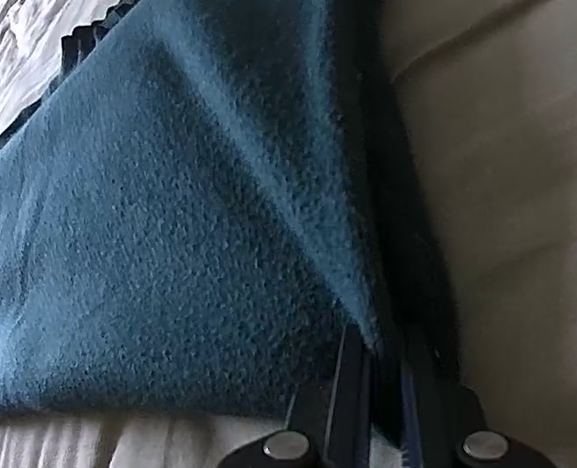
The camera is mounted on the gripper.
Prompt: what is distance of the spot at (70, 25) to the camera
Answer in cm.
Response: Around 51 cm

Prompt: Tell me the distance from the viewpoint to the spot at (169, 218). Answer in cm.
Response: Around 19 cm

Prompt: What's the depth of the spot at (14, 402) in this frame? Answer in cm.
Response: Around 25 cm

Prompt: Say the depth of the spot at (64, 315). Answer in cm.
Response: Around 23 cm

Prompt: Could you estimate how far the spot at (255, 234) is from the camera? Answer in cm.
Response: Around 16 cm

